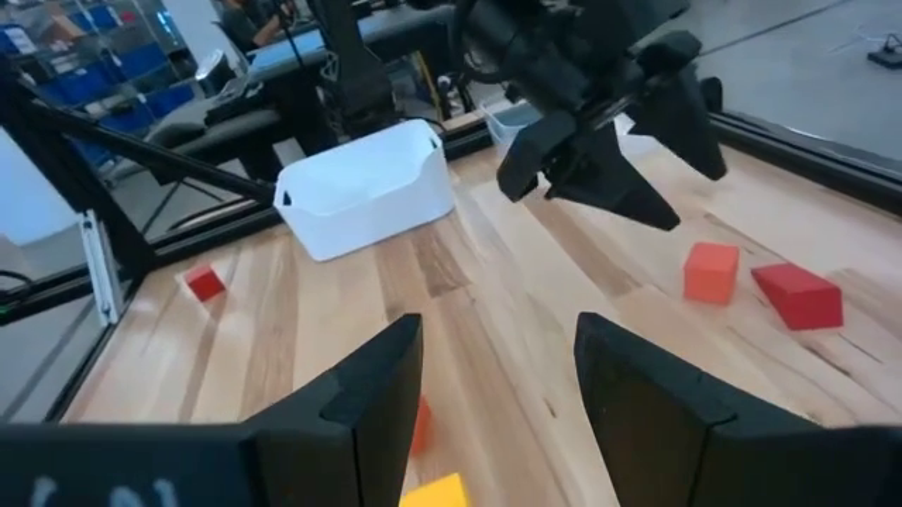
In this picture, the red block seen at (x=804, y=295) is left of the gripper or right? Right
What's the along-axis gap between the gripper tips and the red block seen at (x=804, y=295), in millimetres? Approximately 168 mm
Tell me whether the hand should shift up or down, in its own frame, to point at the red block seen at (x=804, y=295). Down
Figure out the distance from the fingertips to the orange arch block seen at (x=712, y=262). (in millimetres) Approximately 272 mm
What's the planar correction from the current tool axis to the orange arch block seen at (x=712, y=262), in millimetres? 170 mm to the right, then 60 mm down
